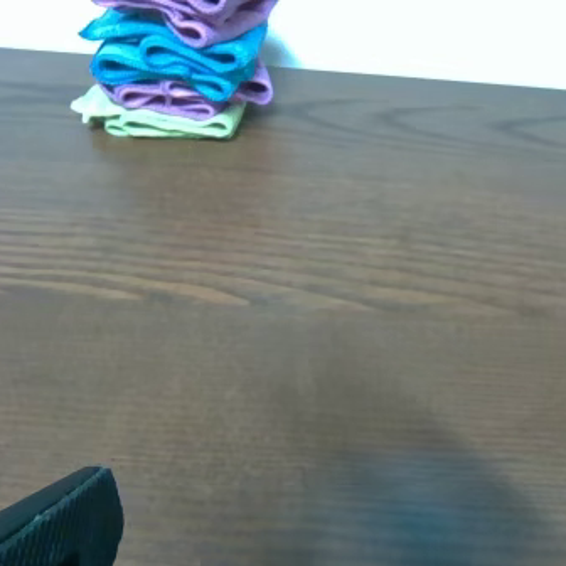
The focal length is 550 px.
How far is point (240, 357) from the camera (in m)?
0.289
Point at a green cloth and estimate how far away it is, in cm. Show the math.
Position in the image: (128, 123)
Edge pixels: (71, 105), (236, 126)
Size in pixels = sqrt((236 - 71)^2 + (126 - 105)^2) = 166 px
True size: about 13.9 cm
Distance = focal length * true size / size in pixels = 550 * 13.9 / 166 = 46.1 cm
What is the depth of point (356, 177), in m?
0.423
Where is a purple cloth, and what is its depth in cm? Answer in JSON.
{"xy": [202, 26], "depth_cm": 37.9}
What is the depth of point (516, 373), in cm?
29.7
